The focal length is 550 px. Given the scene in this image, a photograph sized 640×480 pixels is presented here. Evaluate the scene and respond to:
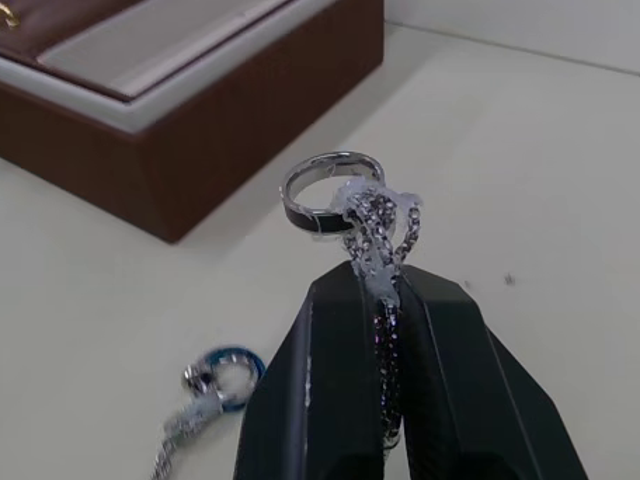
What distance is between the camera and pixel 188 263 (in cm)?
20.9

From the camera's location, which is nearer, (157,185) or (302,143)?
(157,185)

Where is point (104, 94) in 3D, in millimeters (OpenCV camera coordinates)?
(-75, -51, 191)

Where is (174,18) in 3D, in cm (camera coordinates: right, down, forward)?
(-6.9, -10.5, 25.9)

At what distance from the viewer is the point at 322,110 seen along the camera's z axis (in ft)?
0.884

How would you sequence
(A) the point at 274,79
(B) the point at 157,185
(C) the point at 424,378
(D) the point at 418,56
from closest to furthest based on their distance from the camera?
(C) the point at 424,378
(B) the point at 157,185
(A) the point at 274,79
(D) the point at 418,56

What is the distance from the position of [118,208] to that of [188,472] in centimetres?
11.4

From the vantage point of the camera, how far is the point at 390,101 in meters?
0.276

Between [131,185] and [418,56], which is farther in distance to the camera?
[418,56]

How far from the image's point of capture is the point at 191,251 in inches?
8.37

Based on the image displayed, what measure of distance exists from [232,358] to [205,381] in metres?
0.011

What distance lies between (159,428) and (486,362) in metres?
0.122

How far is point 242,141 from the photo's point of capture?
226 millimetres

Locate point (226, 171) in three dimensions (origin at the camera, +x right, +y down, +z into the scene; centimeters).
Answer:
(-3.8, -2.8, 22.5)

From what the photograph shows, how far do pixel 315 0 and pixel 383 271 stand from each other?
0.616ft

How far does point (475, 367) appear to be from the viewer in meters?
0.066

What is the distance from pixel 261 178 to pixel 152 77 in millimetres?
67

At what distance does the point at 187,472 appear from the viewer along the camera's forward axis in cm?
15.1

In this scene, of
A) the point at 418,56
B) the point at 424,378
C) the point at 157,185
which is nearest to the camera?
the point at 424,378

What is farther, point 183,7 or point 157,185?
point 183,7

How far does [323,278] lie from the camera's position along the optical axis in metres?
0.086

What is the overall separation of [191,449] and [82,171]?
125mm

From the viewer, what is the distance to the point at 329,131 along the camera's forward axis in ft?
0.860
